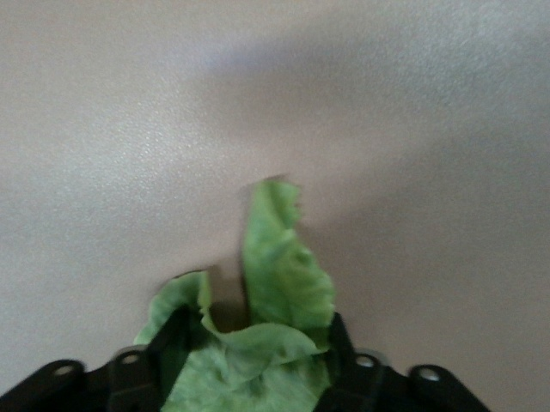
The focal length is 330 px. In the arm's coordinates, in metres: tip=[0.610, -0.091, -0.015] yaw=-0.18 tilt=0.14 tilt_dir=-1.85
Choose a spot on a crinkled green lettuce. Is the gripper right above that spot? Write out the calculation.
Crinkled green lettuce: at (266, 366)
Where the gripper would land: (256, 335)
Offset right in the picture ≈ 0.007 m
Offset up in the picture ≈ 0.002 m
Picture right, in the arm's axes = (cos(yaw), sin(yaw)) = (cos(-0.18), sin(-0.18)) = (0.984, -0.179)
Picture up, in the arm's axes = (-sin(yaw), cos(yaw)) = (0.179, 0.984)
Move = offset right * picture right + offset up * picture up = 0.007 * (0.984, -0.179) + 0.002 * (0.179, 0.984) = (0.007, 0.001) m
New position = tip + move = (0.610, -0.091) + (0.007, 0.001) = (0.617, -0.090) m
Distance to move = sqrt(0.007^2 + 0.001^2) = 0.007 m
Lined up (within 0.02 m)? 0.007 < 0.02, so yes
